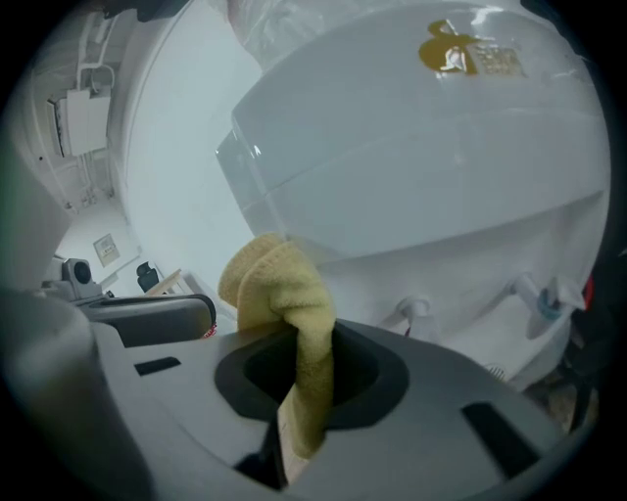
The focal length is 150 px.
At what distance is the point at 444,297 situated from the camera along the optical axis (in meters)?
0.099

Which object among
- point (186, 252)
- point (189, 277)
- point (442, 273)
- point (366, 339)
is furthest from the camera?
point (189, 277)

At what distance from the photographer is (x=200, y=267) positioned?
2.667 ft

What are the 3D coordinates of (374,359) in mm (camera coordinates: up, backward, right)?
(-50, -55, 27)

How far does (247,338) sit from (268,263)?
0.046m

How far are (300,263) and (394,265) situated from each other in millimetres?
70

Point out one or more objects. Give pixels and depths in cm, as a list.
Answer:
- yellow cloth (285, 285): 9.1 cm

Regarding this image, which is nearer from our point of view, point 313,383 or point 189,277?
point 313,383

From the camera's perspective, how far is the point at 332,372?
0.089 metres

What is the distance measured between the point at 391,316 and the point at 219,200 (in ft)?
1.934

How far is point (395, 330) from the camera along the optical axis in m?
0.135

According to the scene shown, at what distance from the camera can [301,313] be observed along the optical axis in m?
0.087

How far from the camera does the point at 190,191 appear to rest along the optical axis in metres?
0.508

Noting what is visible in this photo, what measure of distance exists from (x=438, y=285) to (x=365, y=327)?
0.230ft

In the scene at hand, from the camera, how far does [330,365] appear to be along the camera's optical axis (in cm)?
8.8

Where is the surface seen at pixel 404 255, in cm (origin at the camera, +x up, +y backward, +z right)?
(-0.5, -9.9, 6.5)

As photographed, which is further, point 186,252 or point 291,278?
point 186,252

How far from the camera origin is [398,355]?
5.3 centimetres
